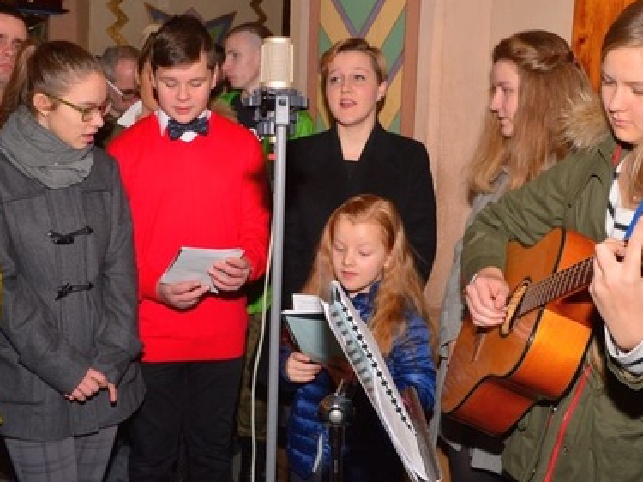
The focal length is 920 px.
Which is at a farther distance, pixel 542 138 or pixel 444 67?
pixel 444 67

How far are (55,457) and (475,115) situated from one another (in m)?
1.83

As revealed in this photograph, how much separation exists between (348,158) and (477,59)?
24.9 inches

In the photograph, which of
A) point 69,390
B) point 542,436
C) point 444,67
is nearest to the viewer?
point 542,436

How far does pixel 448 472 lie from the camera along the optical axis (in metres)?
3.02

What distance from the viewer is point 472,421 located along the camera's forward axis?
7.37 ft

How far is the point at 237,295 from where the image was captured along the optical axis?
3013 millimetres

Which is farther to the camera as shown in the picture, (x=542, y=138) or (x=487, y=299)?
(x=542, y=138)

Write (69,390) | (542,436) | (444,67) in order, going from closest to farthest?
(542,436) → (69,390) → (444,67)

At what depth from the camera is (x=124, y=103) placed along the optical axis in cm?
470

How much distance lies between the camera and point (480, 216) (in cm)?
241

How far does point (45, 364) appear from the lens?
2.50m

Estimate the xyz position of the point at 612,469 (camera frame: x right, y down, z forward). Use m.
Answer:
(0.59, 0.46, 1.88)

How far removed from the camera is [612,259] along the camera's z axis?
160cm

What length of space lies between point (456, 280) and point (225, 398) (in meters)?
0.85

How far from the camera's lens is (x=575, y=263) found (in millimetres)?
1931

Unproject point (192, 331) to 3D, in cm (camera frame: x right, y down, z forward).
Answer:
(-41, 29, 289)

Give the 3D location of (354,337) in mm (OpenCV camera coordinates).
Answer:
(54, 162, 1542)

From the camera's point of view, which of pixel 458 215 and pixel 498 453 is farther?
pixel 458 215

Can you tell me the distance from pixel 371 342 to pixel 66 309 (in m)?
1.33

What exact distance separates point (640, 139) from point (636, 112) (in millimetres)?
58

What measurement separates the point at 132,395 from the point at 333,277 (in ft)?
2.37

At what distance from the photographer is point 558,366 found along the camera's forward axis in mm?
1929
